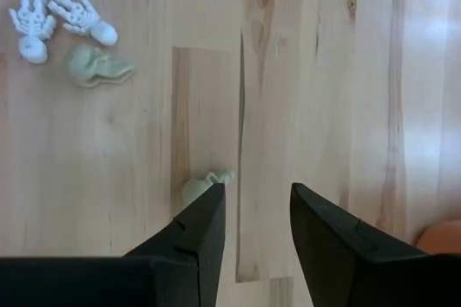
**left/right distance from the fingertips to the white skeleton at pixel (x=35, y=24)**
Left: 12 centimeters.

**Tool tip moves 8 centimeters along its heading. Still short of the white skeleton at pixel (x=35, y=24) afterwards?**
No.

